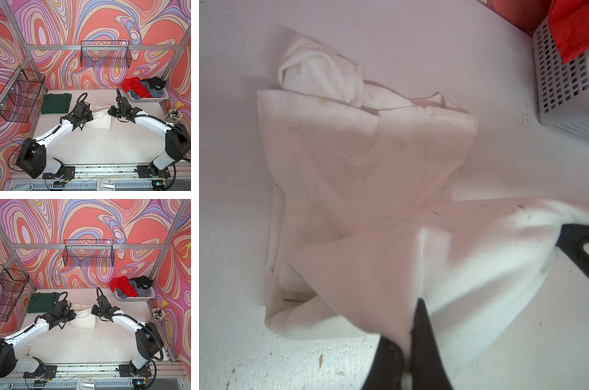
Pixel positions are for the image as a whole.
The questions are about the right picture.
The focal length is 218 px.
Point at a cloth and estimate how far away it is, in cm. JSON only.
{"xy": [363, 162], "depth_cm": 24.3}
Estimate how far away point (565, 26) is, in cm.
32.6
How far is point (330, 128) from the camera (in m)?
0.23
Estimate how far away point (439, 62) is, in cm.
32.1
